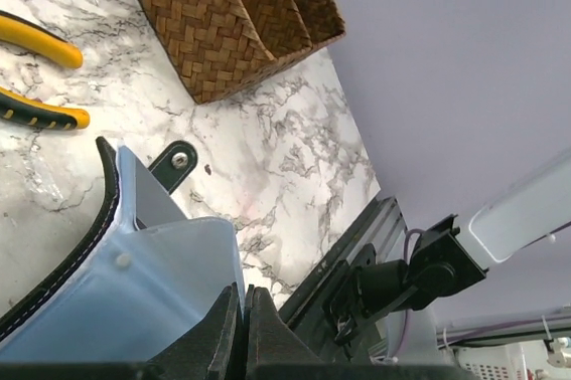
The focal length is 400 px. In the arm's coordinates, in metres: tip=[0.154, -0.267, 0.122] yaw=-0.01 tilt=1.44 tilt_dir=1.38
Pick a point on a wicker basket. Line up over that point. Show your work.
Wicker basket: at (225, 45)
Where the gripper would land: (183, 313)
Error right in the picture ≈ 0.028 m
Error up in the picture ≈ 0.219 m
Picture right, in the arm's axes = (cos(yaw), sin(yaw)) = (cos(-0.01), sin(-0.01)) = (1.000, -0.010)
Picture up, in the arm's axes = (-sin(yaw), cos(yaw)) = (0.010, 1.000)
Move = error right × picture right + error up × picture up = 0.028 × (1.000, -0.010) + 0.219 × (0.010, 1.000) = (0.030, 0.219) m
New position = tip + move = (0.154, -0.267) + (0.030, 0.219) = (0.184, -0.048) m
Distance to move = √(0.030² + 0.219²) = 0.221 m
Lined up before moving (within 0.02 m)? 0.221 ≥ 0.02, so no
